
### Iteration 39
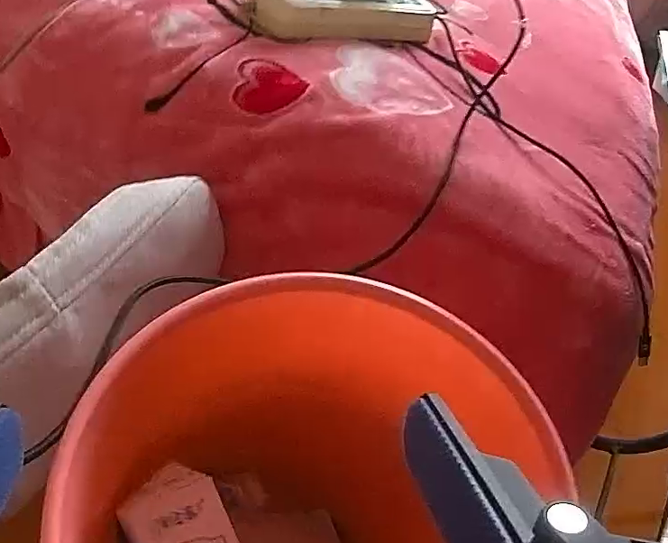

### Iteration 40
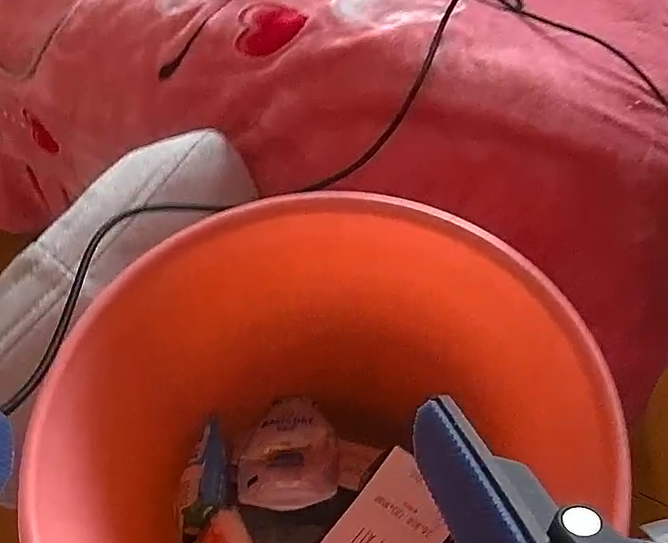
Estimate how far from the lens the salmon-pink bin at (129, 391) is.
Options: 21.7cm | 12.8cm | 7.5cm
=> 21.7cm
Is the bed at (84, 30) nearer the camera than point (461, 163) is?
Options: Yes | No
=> No
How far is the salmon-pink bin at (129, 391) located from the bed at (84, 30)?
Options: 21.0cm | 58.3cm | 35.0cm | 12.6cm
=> 35.0cm
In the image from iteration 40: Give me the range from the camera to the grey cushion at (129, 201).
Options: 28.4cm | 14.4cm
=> 28.4cm
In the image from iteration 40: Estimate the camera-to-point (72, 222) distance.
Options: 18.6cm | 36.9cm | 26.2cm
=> 26.2cm
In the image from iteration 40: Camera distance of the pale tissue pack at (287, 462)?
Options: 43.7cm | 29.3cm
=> 29.3cm
